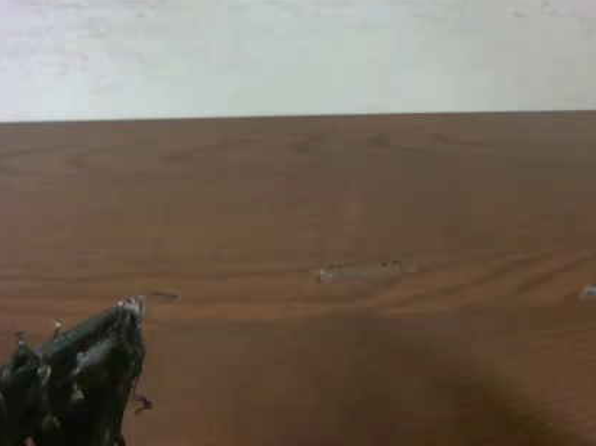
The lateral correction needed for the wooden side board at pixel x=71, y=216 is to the left.
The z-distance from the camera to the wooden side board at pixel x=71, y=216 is 0.42 m.
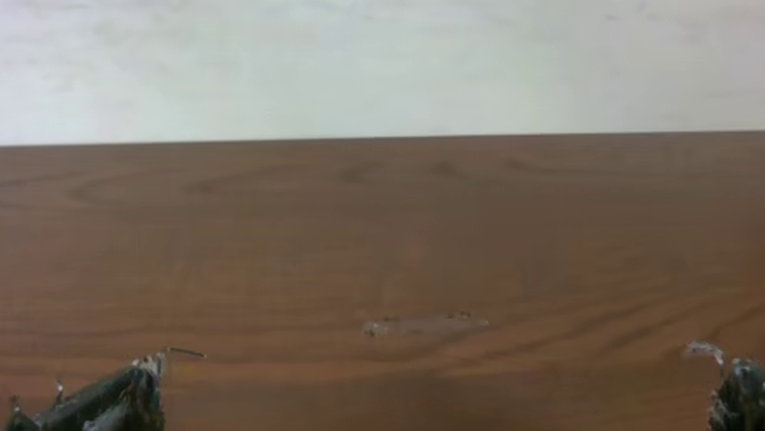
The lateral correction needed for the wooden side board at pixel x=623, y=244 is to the right.
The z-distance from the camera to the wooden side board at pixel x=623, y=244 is 0.46 m.
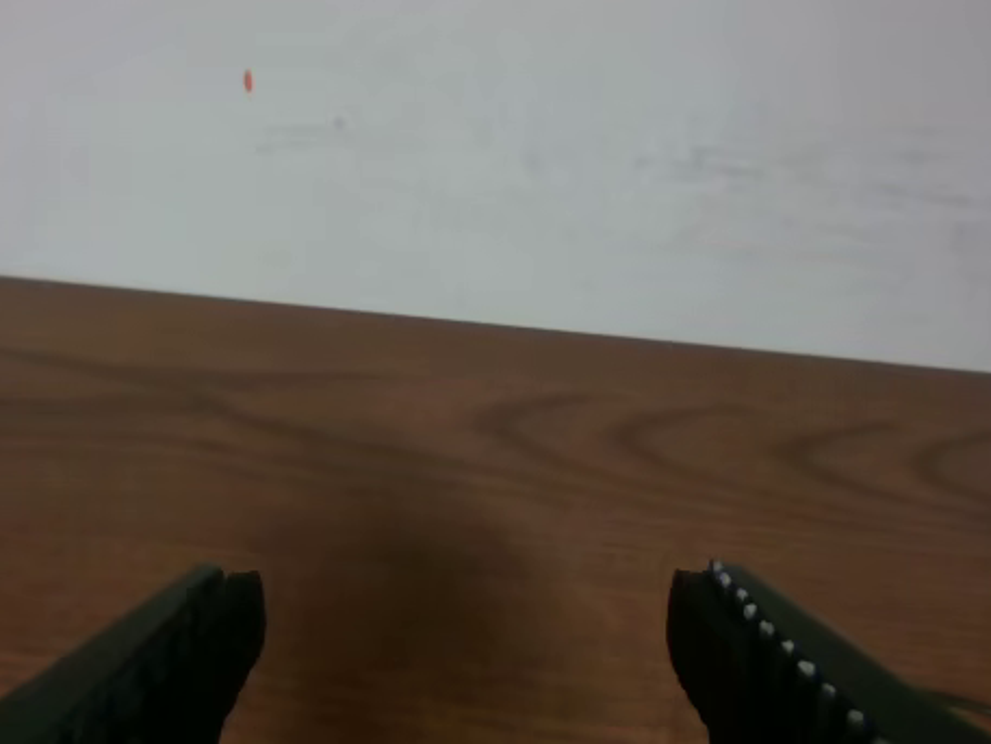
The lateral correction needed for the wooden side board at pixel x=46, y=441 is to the left.
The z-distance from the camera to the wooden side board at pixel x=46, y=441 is 0.43 m.
